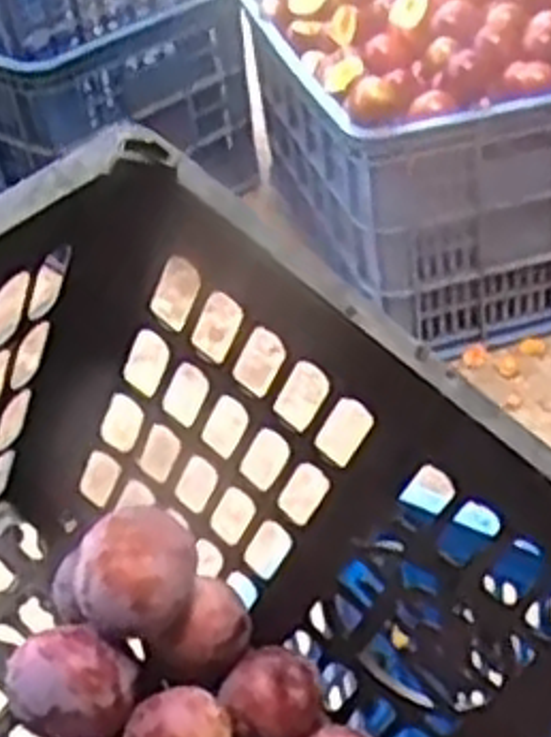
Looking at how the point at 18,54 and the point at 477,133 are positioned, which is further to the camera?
the point at 18,54

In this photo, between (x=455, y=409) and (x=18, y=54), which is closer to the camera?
(x=455, y=409)

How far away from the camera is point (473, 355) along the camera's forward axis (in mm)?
1426

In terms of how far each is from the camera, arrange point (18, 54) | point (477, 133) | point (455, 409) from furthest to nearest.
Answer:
1. point (18, 54)
2. point (477, 133)
3. point (455, 409)

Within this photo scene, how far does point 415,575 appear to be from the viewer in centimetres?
58.2

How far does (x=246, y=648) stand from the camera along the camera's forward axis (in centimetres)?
65.0

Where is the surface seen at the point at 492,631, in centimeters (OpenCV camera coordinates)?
(10.2, 12.4, 57.1)

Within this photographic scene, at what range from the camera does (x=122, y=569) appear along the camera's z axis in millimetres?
596

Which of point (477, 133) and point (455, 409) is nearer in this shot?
point (455, 409)

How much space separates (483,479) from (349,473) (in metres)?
0.075

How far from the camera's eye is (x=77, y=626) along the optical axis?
618 millimetres

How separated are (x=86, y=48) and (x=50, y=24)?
2.19 inches

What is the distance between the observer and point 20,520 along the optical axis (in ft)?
2.300

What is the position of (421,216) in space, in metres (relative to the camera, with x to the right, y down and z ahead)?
(0.162, -0.167, 1.323)

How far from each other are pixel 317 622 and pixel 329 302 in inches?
8.13

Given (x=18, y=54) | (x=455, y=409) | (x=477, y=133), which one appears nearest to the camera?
(x=455, y=409)

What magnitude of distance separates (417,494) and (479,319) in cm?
90.5

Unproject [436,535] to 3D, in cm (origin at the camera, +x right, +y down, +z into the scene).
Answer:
(7.4, 7.6, 55.7)

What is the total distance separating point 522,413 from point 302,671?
76.2cm

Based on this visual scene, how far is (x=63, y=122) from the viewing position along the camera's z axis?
5.222ft

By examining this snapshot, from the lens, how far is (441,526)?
1.807 feet

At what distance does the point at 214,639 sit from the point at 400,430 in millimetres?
173

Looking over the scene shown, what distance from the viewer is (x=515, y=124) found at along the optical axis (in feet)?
4.255
